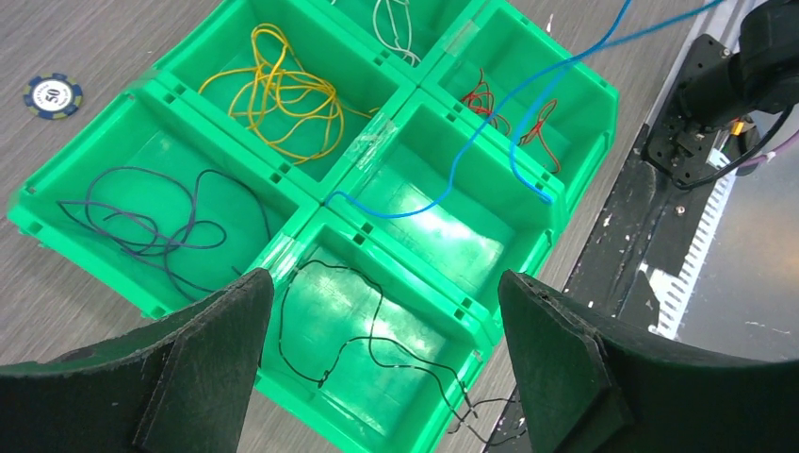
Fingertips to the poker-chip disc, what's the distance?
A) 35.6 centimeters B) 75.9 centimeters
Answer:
A
